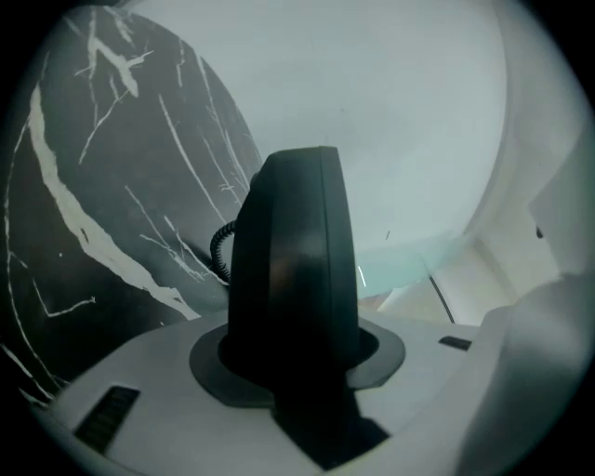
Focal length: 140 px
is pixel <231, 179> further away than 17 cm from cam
yes

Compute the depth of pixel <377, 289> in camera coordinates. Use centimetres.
It's 149.2 cm away.

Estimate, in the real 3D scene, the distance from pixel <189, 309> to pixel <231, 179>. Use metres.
~0.251 m

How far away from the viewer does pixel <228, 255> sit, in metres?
Looks like 0.224 m.

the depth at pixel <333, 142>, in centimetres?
Close to 51.3 cm.

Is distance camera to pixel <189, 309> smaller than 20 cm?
yes

